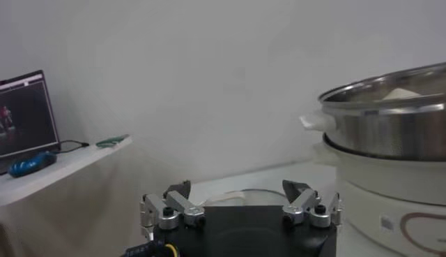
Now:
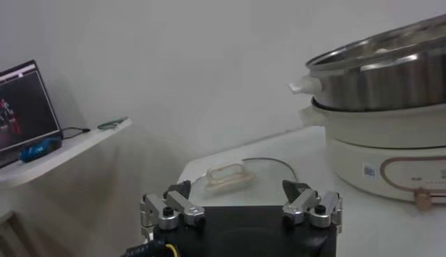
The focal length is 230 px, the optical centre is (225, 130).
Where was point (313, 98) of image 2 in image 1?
[325, 134]
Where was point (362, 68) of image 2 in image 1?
[381, 112]
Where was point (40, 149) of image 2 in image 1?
[32, 164]
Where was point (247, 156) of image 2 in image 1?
[249, 187]
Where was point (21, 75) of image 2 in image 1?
[26, 84]
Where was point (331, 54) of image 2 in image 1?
[345, 88]
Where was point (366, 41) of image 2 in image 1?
[383, 78]
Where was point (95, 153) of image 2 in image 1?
[91, 168]
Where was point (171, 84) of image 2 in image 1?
[177, 105]
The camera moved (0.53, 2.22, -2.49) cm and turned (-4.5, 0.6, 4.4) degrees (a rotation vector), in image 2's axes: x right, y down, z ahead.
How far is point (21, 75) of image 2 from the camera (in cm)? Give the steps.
Match in image 1: (26, 84)
Lens distortion: small
With the camera's turn undone = (26, 84) rotated by (4.5, -0.6, -4.4) degrees = (15, 80)
Shift in x = 15 − 21 = -6 px, too small to triangulate
Estimated depth ≈ 69.2 cm
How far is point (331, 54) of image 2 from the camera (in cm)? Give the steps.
Match in image 1: (345, 88)
Lens distortion: small
With the camera's turn undone = (345, 88) rotated by (4.5, -0.6, -4.4) degrees = (340, 60)
Shift in x = 340 − 331 = 9 px, too small to triangulate
Estimated depth ≈ 46.4 cm
